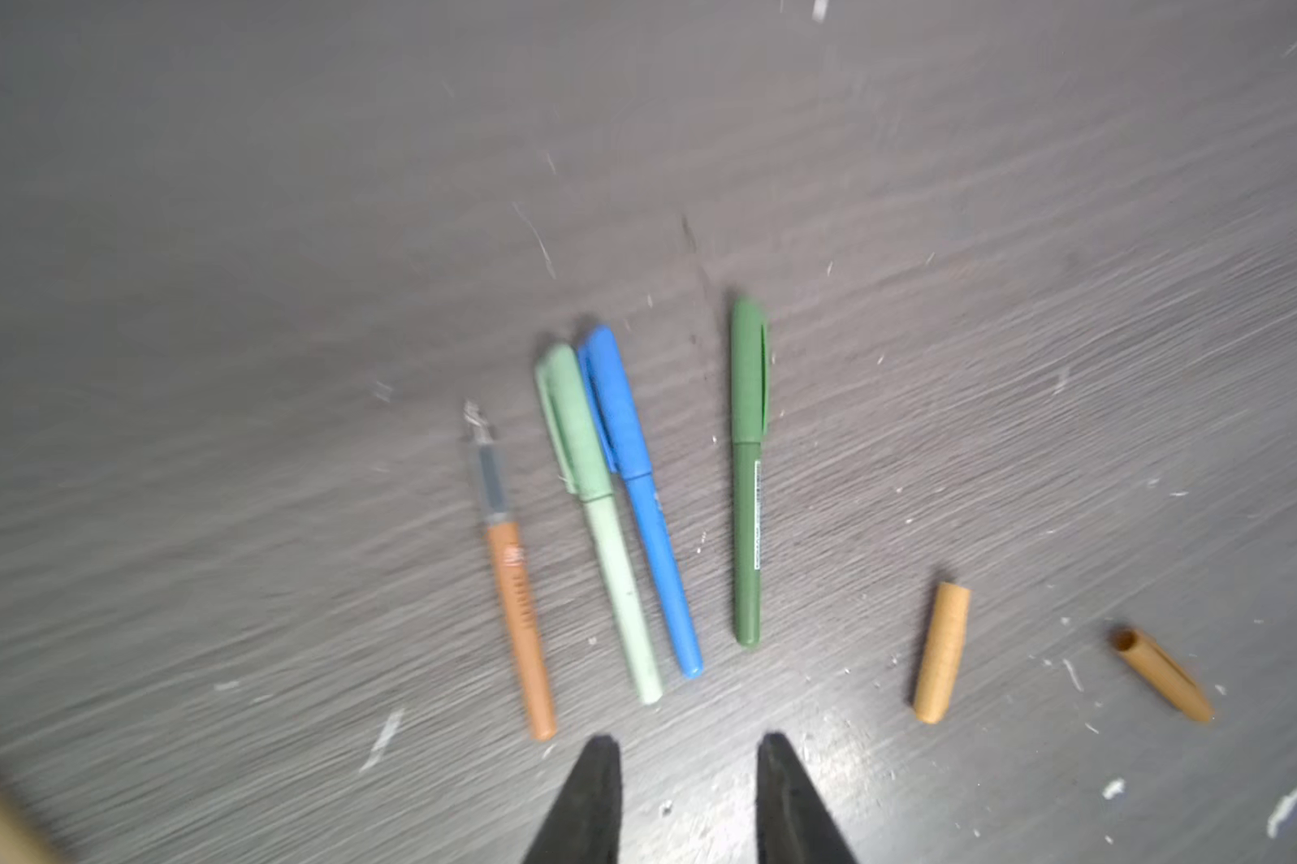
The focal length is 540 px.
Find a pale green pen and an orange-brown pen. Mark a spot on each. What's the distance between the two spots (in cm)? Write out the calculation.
Pale green pen: pixel (562, 390), depth ≈ 21.7 cm
Orange-brown pen: pixel (508, 556), depth ≈ 20.9 cm
Gap in the image plane ≈ 6.3 cm
Depth gap = 21.7 − 20.9 = 0.8 cm
Total distance = √(gap in the image plane² + depth gap²) = √(6.3² + 0.8²) = 6.4 cm
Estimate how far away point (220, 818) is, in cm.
19.4
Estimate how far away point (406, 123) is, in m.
0.224
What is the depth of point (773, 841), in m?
0.075
